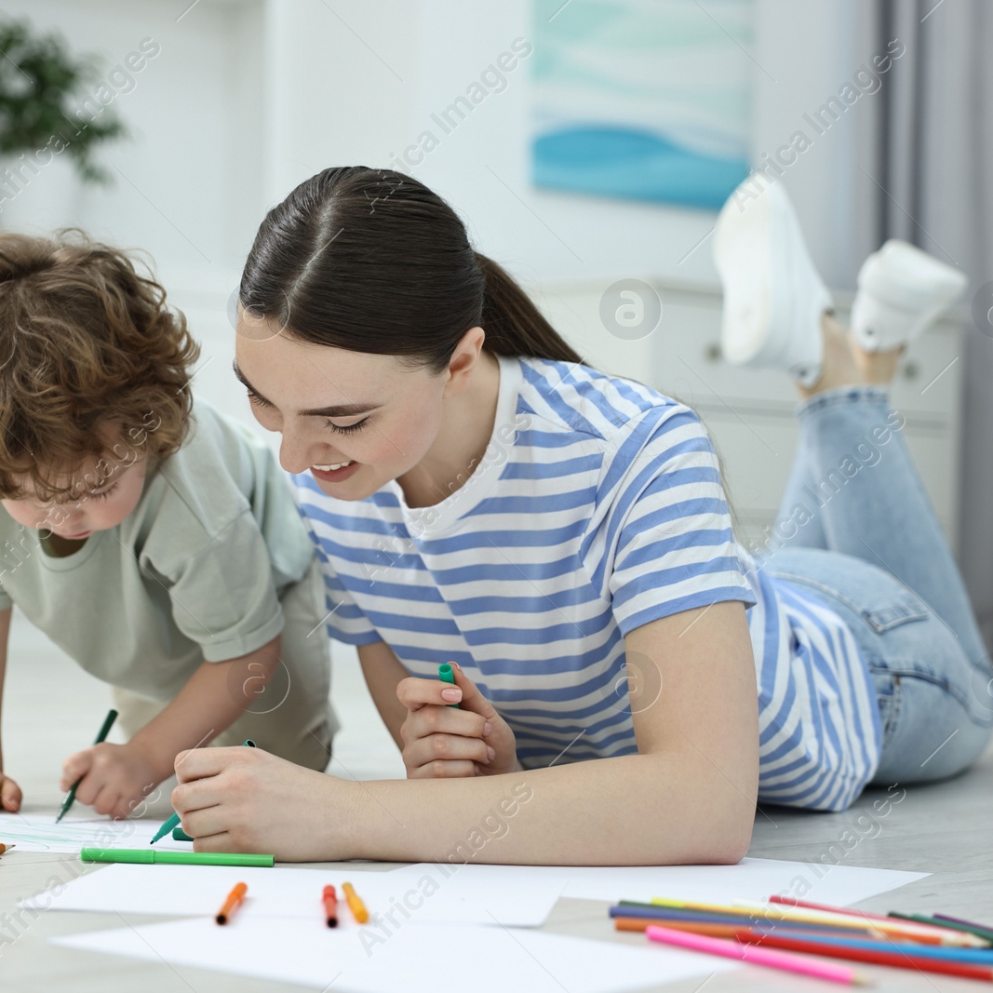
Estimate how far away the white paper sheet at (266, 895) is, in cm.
81.2
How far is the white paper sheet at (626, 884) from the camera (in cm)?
86.8
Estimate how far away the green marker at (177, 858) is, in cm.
89.5
